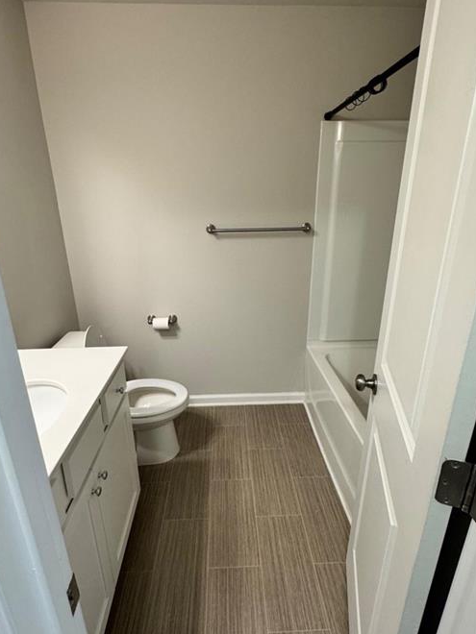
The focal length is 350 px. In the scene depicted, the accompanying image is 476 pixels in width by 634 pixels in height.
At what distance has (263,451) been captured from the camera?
2.15 metres

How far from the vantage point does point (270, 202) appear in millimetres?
2106

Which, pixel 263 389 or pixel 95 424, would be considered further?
pixel 263 389

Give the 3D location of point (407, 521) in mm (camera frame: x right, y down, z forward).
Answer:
(340, 409, 723)

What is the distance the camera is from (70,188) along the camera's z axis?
2002 mm

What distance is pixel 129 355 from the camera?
241cm

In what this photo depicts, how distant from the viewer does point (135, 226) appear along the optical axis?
211 cm

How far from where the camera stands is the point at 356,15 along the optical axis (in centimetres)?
177

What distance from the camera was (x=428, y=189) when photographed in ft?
2.34

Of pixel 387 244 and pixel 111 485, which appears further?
pixel 387 244

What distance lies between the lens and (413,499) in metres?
0.69

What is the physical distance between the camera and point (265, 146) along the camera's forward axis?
199 centimetres

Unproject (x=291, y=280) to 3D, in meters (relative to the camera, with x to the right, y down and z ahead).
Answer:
(0.35, -0.24, 2.29)

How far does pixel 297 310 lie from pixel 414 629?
1.76 m

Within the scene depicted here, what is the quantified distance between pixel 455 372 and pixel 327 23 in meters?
2.05

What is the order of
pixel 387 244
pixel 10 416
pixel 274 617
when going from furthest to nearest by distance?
pixel 387 244
pixel 274 617
pixel 10 416

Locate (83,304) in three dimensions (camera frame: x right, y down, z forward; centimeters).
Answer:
(-100, -9, 226)

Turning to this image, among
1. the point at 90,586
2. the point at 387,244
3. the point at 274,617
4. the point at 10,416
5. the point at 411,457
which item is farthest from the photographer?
the point at 387,244

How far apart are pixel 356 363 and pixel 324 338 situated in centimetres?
28

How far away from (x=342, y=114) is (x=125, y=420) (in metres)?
1.99

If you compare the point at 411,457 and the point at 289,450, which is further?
the point at 289,450

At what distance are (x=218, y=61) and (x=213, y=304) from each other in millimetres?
1370

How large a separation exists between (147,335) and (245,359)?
2.29 feet
